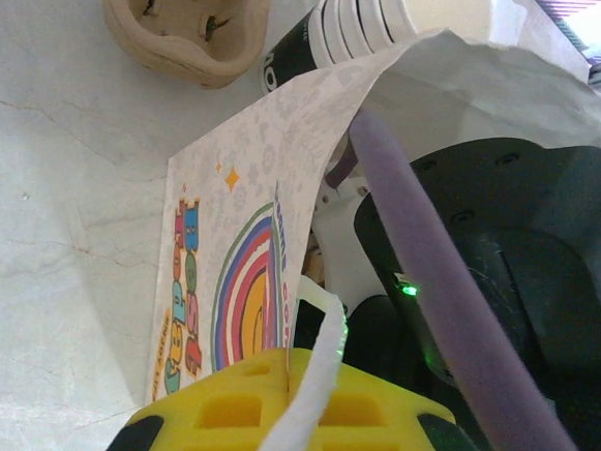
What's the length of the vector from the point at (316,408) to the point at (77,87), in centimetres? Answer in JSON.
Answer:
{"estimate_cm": 30.0}
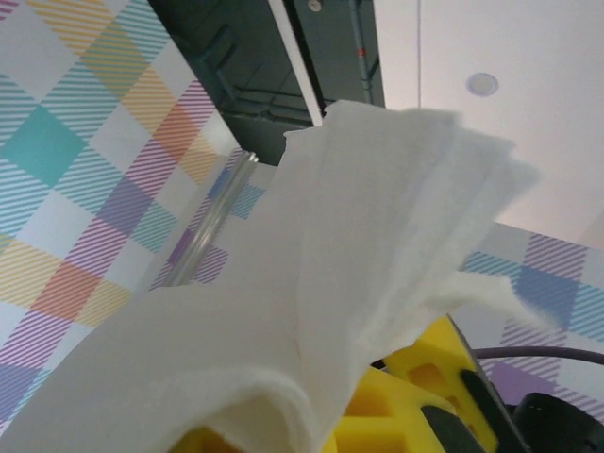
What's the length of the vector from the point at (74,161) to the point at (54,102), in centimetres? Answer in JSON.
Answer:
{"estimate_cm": 9.1}
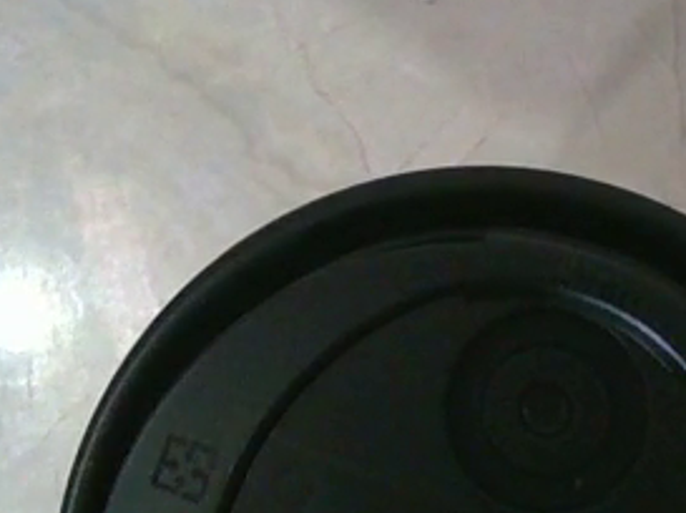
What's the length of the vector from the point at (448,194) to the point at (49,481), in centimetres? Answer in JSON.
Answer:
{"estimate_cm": 15.8}
